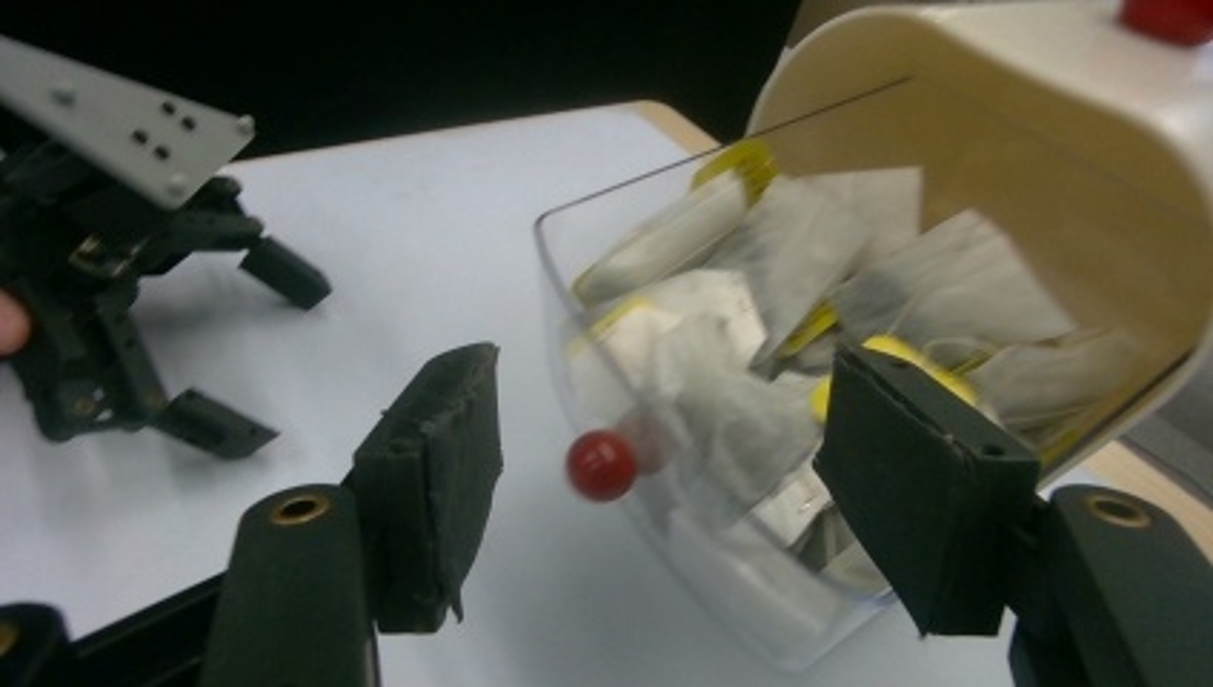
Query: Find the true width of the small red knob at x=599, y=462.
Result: 16 mm
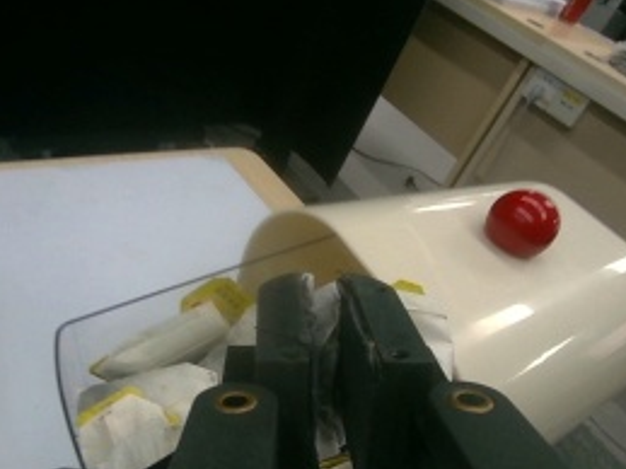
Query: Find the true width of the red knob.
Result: 27 mm
